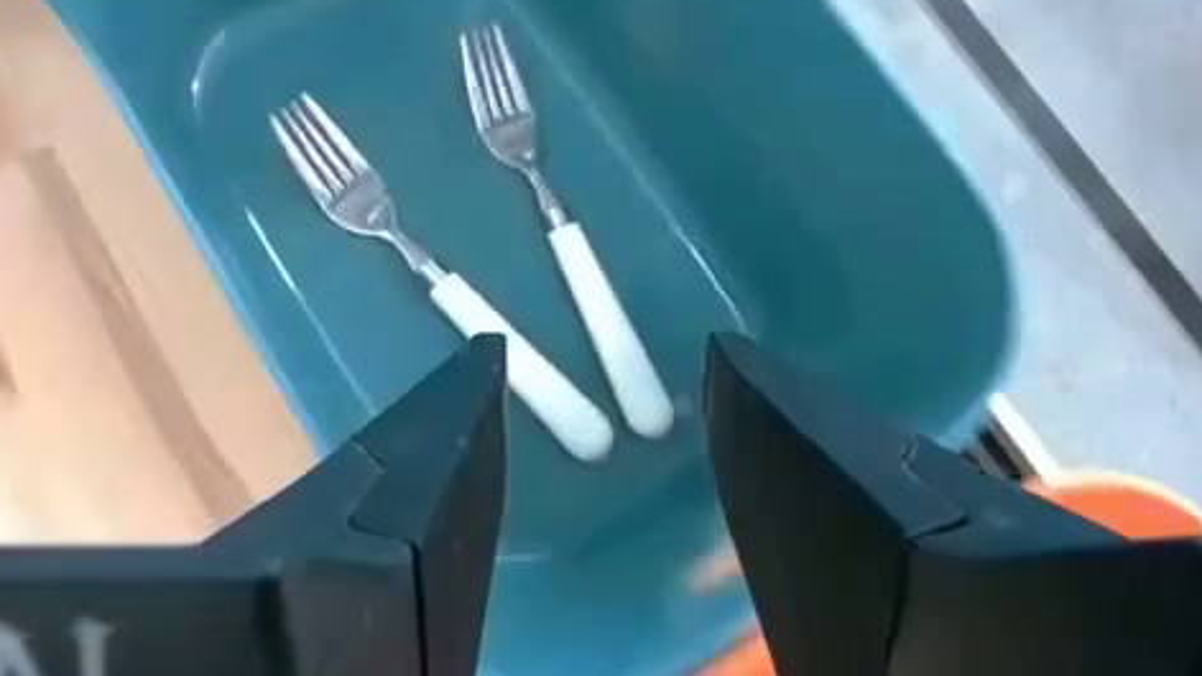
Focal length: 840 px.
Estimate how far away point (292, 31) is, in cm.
33.7
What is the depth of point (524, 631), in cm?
19.5
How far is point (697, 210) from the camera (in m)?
0.335
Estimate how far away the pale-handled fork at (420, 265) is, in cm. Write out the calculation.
Physical size ≈ 17.8 cm
Opposite edges: (279, 112), (597, 458)
Size in the image = √((597 - 279)² + (458 - 112)²) = 470 px
Distance from the camera = focal length × physical size / size in the image = 840 × 17.8 / 470 = 31.8 cm
